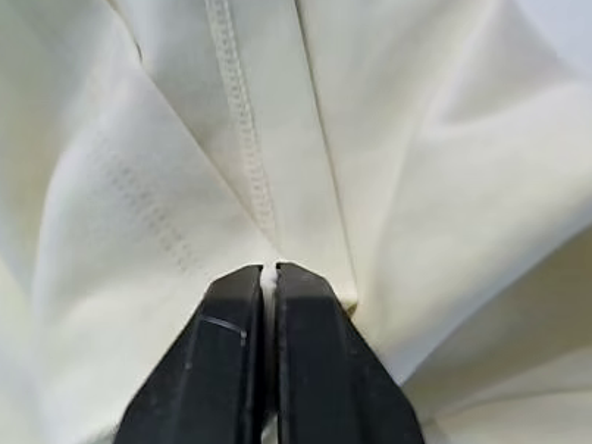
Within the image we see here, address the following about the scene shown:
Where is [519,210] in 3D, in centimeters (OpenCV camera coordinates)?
(3.6, -0.2, 7.5)

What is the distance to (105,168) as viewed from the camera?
0.102m

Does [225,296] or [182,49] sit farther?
[182,49]

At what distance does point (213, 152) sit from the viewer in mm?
105

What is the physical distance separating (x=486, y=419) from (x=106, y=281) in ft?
0.275

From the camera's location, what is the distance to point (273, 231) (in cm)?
10.1

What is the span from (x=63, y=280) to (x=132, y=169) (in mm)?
30

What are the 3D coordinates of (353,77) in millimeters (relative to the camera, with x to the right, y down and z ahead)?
(13, -33, 105)

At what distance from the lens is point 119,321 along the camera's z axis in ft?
0.312

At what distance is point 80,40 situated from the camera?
0.114 meters

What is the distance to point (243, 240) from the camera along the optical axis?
10.0 centimetres

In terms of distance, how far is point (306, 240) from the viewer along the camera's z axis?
100 mm

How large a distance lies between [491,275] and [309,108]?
0.055 meters

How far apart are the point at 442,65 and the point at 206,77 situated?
0.052 meters

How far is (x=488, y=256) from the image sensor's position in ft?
0.251

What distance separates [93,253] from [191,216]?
0.024 m

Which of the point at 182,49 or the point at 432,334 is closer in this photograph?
the point at 432,334

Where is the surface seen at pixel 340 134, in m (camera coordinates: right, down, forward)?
(0.010, -0.020, 0.104)

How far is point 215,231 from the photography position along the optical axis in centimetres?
10.1

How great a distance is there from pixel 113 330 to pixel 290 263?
1.64 inches

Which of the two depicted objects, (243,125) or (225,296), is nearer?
(225,296)
